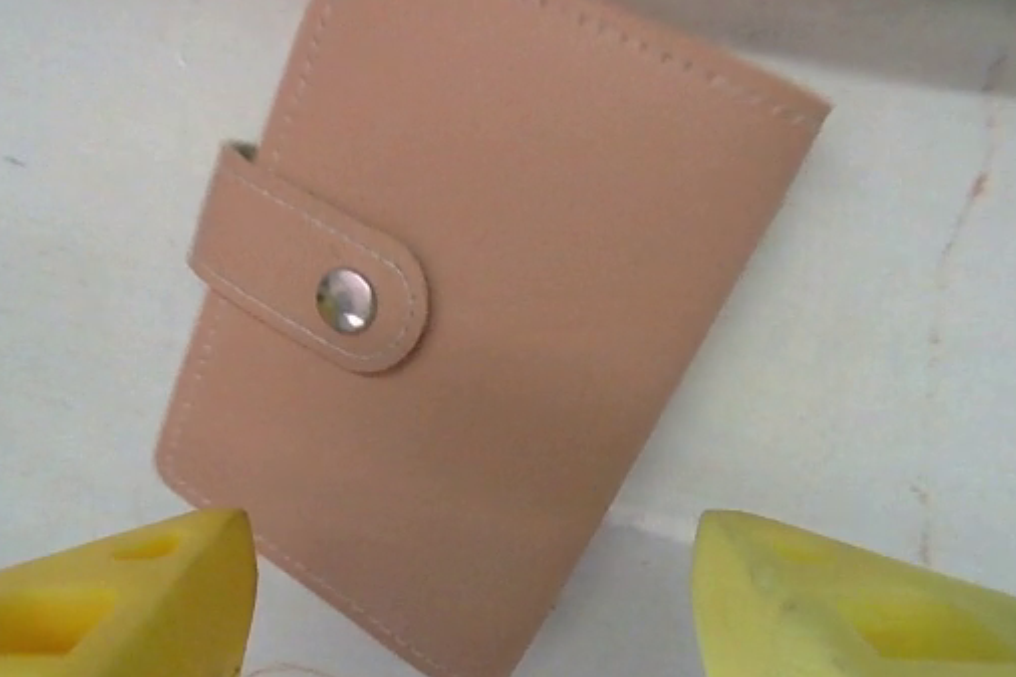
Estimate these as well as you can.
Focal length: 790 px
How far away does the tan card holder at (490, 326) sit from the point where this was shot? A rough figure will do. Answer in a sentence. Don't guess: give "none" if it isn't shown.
The camera's distance to the tan card holder at (490, 326) comes out to 5 inches.
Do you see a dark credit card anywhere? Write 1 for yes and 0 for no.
0
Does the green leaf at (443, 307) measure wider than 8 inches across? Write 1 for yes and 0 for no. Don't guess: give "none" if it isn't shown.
none
